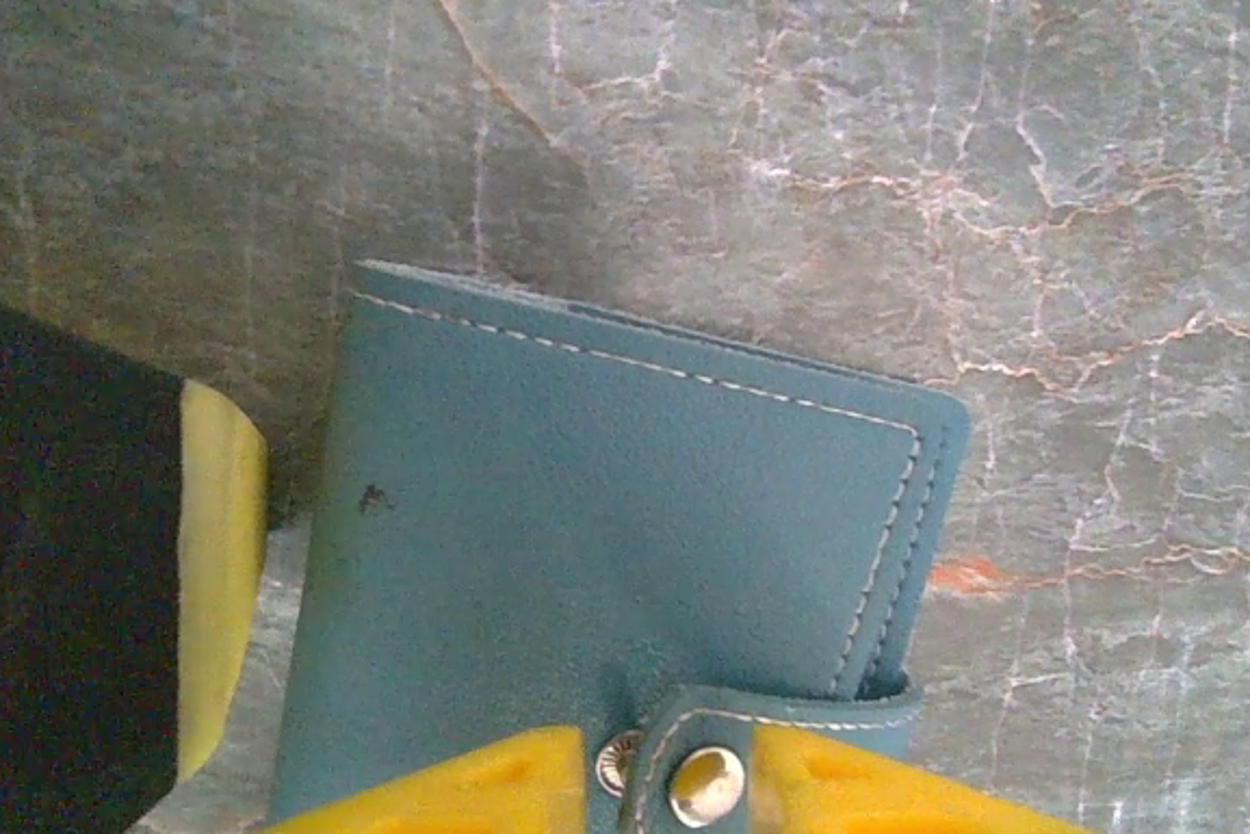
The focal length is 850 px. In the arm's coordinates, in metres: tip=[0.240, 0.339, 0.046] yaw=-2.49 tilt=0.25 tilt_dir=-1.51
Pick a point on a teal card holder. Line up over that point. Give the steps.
Teal card holder: at (614, 475)
Spot straight below the gripper: (663, 745)
Offset right in the picture: about -0.004 m
Offset up in the picture: about 0.031 m
Picture right, in the arm's axes = (cos(yaw), sin(yaw)) = (cos(-2.49), sin(-2.49)) = (-0.795, -0.606)
Picture up, in the arm's axes = (-sin(yaw), cos(yaw)) = (0.606, -0.795)
Move = offset right * picture right + offset up * picture up = -0.004 * (-0.795, -0.606) + 0.031 * (0.606, -0.795) = (0.022, -0.022) m
Target = tip + move = (0.240, 0.339) + (0.022, -0.022) = (0.262, 0.317) m
Length of the move = sqrt(0.022^2 + (-0.022)^2) = 0.031 m
Lined up already (within 0.02 m)? 0.031 >= 0.02, so no
